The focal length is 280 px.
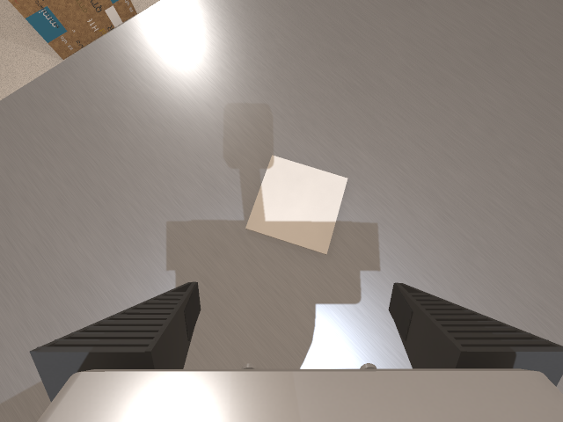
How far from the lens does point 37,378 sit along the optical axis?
9.50 inches

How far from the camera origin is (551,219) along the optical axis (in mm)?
292

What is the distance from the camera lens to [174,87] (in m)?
0.321

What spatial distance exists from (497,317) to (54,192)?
17.62 inches

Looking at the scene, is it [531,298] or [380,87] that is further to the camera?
[380,87]

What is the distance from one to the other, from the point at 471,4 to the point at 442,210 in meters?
0.289

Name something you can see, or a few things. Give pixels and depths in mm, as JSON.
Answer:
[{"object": "tile", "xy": [297, 204], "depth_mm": 285}]

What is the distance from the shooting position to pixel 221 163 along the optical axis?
298mm

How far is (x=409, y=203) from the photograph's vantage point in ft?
0.959

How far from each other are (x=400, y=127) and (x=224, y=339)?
0.285m

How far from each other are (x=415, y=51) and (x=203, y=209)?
12.38 inches

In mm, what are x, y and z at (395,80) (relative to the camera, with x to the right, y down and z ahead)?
(134, -153, 332)

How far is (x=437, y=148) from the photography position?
0.310 meters

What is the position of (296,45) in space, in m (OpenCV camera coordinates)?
(0.019, -0.200, 0.342)

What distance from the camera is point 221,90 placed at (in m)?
0.322

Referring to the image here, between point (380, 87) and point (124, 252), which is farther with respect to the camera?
point (380, 87)

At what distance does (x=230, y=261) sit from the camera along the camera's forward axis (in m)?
0.272
